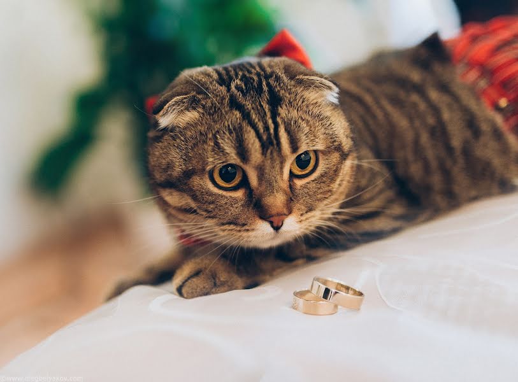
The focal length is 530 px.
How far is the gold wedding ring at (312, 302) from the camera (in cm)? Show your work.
Endpoints: (293, 292), (335, 313)
Real size ~ 2.1 cm
Size in the image = sqrt((335 - 293)**2 + (313 - 292)**2) = 47 px
Depth = focal length * real size / size in the image = 530 * 2.1 / 47 = 23.7 cm
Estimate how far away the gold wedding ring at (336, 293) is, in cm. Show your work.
Endpoints: (311, 282), (362, 303)
Real size ~ 2.5 cm
Size in the image = sqrt((362 - 311)**2 + (303 - 282)**2) = 55 px
Depth = focal length * real size / size in the image = 530 * 2.5 / 55 = 24.1 cm
